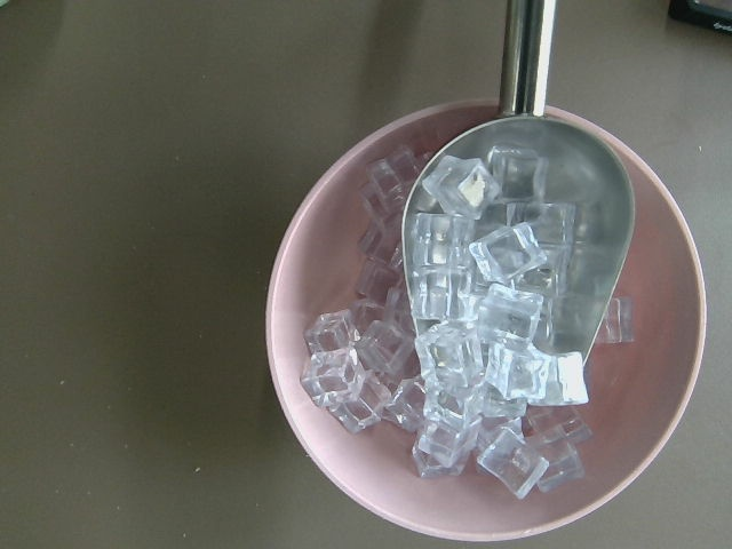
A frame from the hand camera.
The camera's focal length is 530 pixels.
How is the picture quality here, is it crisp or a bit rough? It's a bit soft and grainy, with some bright glare in places.
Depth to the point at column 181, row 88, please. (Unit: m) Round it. It's about 0.32 m away.
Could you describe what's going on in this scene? A pink bowl sits on a plain brownish-grey surface, holding lots of clear cubes that look like ice. A metal scoop rests in the bowl with some of the cubes in it, its handle reaching past the top of the picture. Part of a dark object shows in the top right corner.
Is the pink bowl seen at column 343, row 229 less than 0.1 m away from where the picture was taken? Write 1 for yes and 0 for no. 0
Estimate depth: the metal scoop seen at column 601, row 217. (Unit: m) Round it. I'd estimate 0.23 m.
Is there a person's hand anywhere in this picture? No, there isn't.
